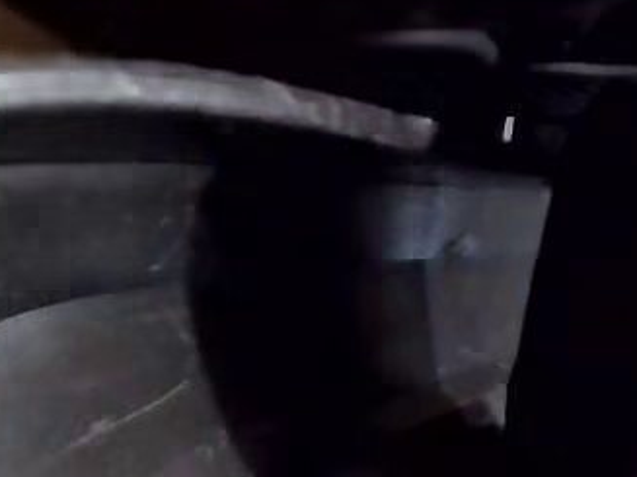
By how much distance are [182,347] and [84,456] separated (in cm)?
1.5

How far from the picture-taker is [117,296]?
7.3cm

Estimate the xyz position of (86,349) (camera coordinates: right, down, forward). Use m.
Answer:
(-0.026, 0.013, 0.071)

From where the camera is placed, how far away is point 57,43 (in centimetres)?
7.3

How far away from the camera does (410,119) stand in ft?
0.22

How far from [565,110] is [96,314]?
0.06 meters

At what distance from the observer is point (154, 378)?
0.07m

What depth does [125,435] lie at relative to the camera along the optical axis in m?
0.07

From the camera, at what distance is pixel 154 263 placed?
0.07 metres

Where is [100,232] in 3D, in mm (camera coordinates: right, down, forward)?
(-23, 0, 67)

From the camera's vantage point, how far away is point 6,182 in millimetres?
62

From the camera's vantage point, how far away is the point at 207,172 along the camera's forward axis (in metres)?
0.07

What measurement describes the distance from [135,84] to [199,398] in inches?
1.50

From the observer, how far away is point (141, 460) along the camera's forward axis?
70mm

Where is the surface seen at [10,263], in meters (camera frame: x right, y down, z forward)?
(-0.031, 0.003, 0.065)

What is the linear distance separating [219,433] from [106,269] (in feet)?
0.08
